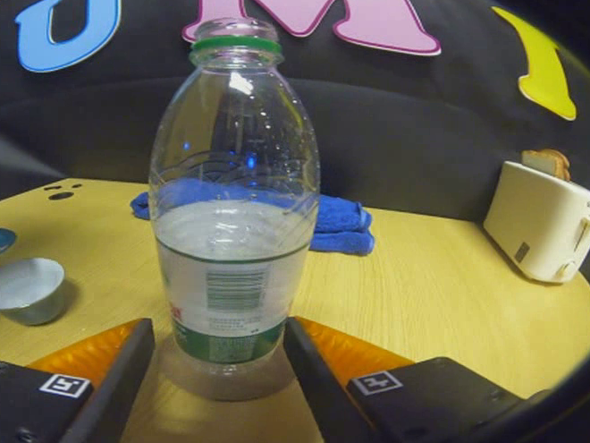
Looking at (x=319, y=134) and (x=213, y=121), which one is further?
(x=319, y=134)

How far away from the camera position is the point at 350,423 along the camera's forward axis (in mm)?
66

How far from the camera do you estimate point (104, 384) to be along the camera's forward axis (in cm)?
6.5

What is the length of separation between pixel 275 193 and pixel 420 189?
0.52 metres

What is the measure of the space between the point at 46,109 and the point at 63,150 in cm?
14.0

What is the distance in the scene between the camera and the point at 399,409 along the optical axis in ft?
0.21

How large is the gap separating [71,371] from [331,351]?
10.3 centimetres

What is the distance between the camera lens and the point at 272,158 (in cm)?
9.7

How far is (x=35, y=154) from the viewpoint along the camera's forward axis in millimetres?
520

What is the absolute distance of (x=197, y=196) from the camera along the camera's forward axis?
0.307 feet

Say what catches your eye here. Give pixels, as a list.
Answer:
- white toaster [543,225]

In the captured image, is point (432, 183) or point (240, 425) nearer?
point (240, 425)

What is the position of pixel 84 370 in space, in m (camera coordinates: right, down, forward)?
(-0.071, 0.061, 0.072)

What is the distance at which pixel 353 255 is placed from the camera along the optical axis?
34.3 cm

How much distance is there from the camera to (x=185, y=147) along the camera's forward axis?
92mm

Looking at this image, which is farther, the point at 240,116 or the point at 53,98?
the point at 53,98

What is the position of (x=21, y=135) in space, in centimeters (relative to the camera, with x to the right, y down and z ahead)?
(-66.4, -28.0, 47.6)

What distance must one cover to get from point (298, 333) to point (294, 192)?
7.6 cm
